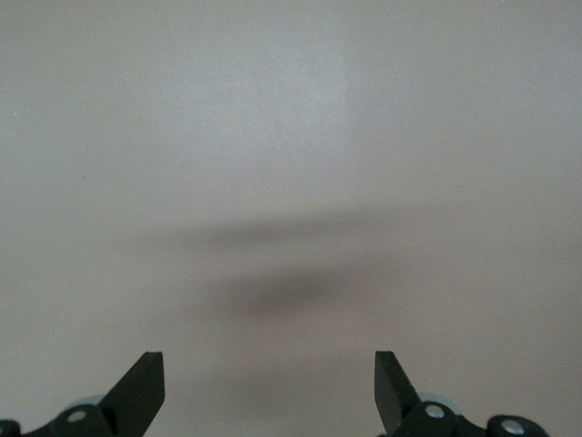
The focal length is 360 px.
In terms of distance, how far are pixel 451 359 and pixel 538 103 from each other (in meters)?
0.342

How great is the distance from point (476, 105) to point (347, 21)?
18.2 cm

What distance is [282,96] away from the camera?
42.1 cm

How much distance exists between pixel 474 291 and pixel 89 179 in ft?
1.655

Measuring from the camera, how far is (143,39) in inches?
16.03

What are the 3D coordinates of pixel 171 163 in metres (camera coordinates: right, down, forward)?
(-0.142, -0.065, 0.430)

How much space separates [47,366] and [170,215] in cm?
26.4

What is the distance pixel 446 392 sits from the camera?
486mm

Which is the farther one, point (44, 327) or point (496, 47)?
point (44, 327)

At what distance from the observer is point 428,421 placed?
0.324 ft

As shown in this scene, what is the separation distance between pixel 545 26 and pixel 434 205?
239 millimetres

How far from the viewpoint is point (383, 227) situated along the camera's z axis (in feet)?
1.471

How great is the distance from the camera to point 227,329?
0.465 metres

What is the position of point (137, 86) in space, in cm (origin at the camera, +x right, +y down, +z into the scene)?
(-17.7, -15.2, 41.5)

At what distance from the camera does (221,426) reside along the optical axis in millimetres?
487

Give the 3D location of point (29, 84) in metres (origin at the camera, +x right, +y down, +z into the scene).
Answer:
(-0.300, -0.153, 0.412)

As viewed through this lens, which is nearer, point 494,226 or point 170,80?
point 170,80

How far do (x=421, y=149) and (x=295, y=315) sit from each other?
260 mm

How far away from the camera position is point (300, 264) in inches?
17.84

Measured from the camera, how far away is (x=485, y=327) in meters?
0.473
